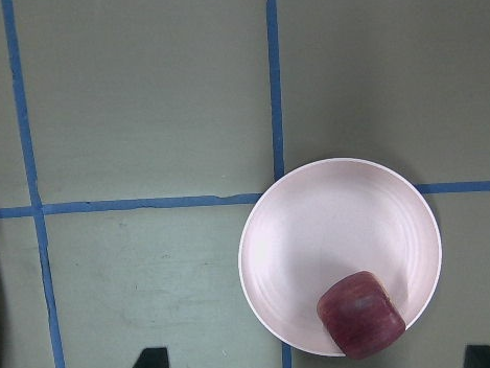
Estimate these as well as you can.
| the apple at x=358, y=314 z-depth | 43 cm. |
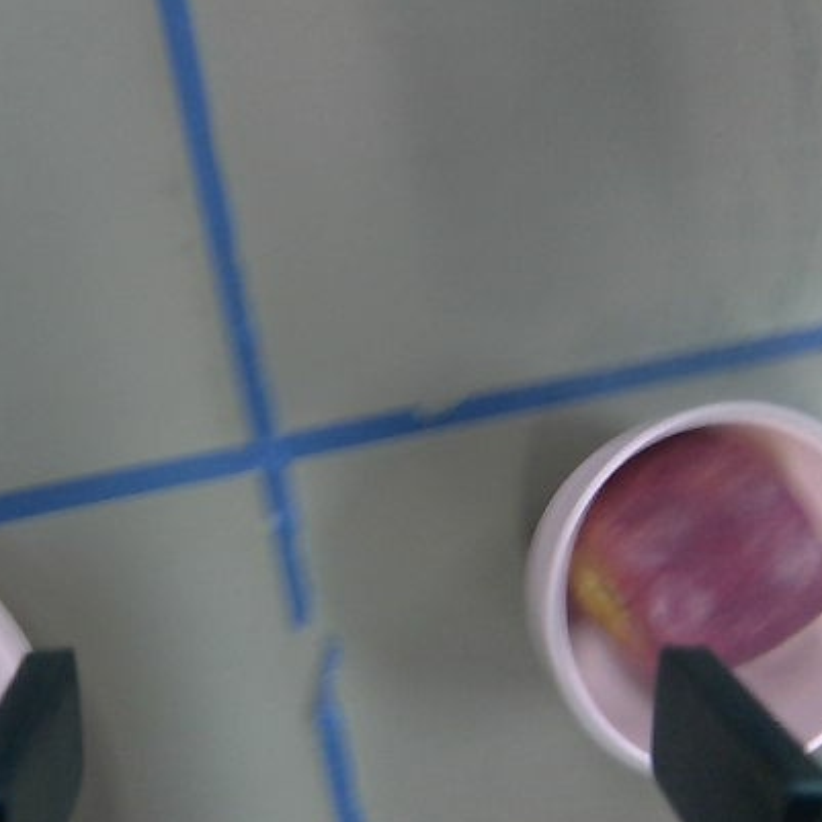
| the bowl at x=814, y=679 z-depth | 31 cm. |
